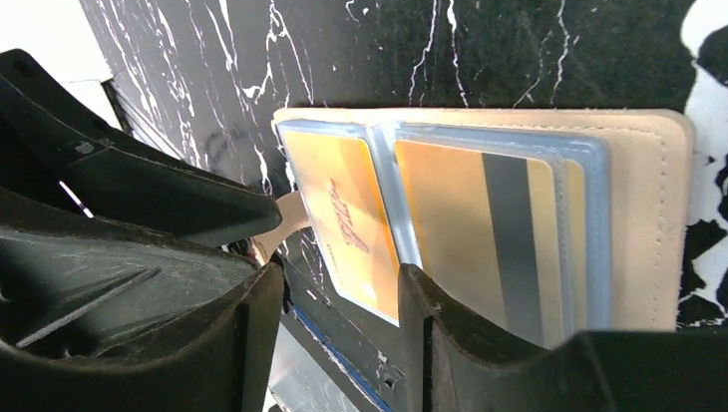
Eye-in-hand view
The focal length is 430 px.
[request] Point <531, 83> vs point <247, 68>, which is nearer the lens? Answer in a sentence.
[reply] Of point <531, 83> and point <247, 68>, nearest the camera position is point <531, 83>.
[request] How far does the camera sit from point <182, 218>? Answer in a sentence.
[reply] From the look of it, point <182, 218> is 18.2 cm from the camera.
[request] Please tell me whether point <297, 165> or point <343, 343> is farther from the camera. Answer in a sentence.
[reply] When point <297, 165> and point <343, 343> are compared by camera distance, the farther is point <343, 343>.
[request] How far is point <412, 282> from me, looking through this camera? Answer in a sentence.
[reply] From the lens, point <412, 282> is about 11.8 cm away.
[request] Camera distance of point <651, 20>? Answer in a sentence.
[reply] The estimated depth of point <651, 20> from the camera is 7.6 cm.
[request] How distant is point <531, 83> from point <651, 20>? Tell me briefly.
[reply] Straight-line distance, point <651, 20> to point <531, 83>: 2.7 cm.
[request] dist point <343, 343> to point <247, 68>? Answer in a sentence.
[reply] The straight-line distance between point <343, 343> and point <247, 68> is 19.6 cm.
